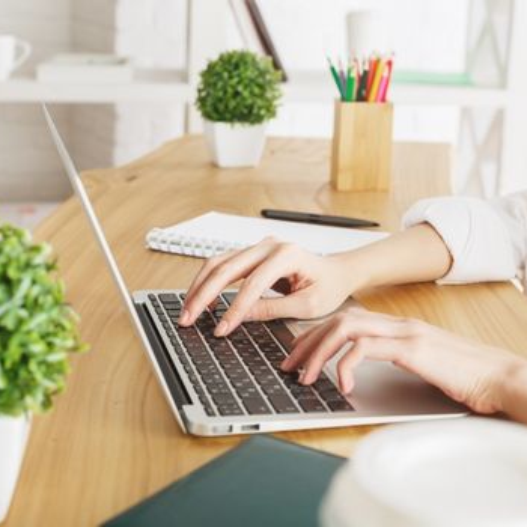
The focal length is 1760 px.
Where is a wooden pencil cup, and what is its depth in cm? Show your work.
Pixel: (362, 146)
Opposite edges: (359, 188), (366, 103)
Apparent span = sqrt((366 - 359)^2 + (188 - 103)^2) = 85 px
True span: about 10.1 cm
Depth = focal length * true span / apparent span = 1760 * 10.1 / 85 = 209.1 cm
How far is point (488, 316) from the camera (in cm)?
158.1
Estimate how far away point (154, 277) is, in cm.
166.9
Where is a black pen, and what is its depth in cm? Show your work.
Pixel: (318, 219)
Opposite edges: (262, 213), (378, 225)
Apparent span = sqrt((378 - 262)^2 + (225 - 213)^2) = 117 px
True span: about 12.4 cm
Depth = focal length * true span / apparent span = 1760 * 12.4 / 117 = 186.5 cm
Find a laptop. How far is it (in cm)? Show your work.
Pixel: (250, 365)
Opposite edges: (42, 109), (458, 416)
Apparent span = sqrt((458 - 42)^2 + (416 - 109)^2) = 517 px
True span: about 40.1 cm
Depth = focal length * true span / apparent span = 1760 * 40.1 / 517 = 136.5 cm
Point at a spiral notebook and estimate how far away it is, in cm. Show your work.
Pixel: (249, 234)
Opposite edges: (146, 237), (384, 237)
Apparent span = 384 - 146 = 238 px
True span: about 24.3 cm
Depth = focal length * true span / apparent span = 1760 * 24.3 / 238 = 179.7 cm
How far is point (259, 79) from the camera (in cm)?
215.6
